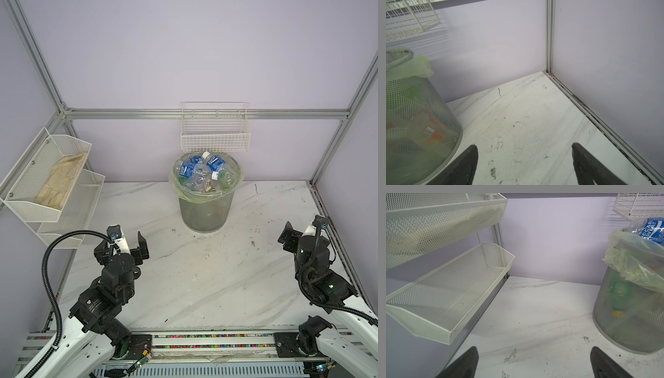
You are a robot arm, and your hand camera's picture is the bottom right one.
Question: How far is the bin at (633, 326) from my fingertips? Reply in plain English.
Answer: Distance is 329 mm.

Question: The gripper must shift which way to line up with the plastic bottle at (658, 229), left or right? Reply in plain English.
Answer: Right, I think.

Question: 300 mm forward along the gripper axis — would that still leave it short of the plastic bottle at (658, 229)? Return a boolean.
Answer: False

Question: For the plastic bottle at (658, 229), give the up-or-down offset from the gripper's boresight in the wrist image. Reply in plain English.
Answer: Approximately 89 mm up.

